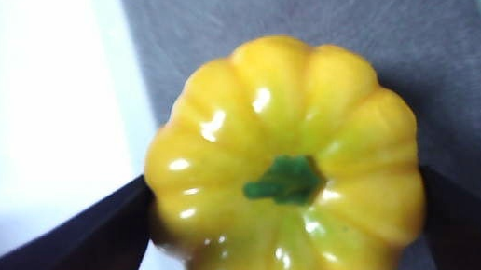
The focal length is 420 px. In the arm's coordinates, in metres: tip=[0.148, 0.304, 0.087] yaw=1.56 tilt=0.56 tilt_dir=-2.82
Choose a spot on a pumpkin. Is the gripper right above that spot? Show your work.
Pumpkin: at (288, 168)
Going straight down, the gripper lands at: (289, 183)
Gap right in the picture ~ 0.004 m
Gap up in the picture ~ 0.005 m
Picture right, in the arm's axes = (cos(yaw), sin(yaw)) = (cos(1.56), sin(1.56)) = (0.011, 1.000)
Picture up, in the arm's axes = (-sin(yaw), cos(yaw)) = (-1.000, 0.011)
Move = gap right * picture right + gap up * picture up = 0.004 * (0.011, 1.000) + 0.005 * (-1.000, 0.011) = (-0.005, 0.004) m
Target = tip + move = (0.148, 0.304) + (-0.005, 0.004) = (0.143, 0.308) m
Length of the move = sqrt((-0.005)**2 + 0.004**2) = 0.006 m
Lined up (within 0.02 m)? 0.006 < 0.02, so yes
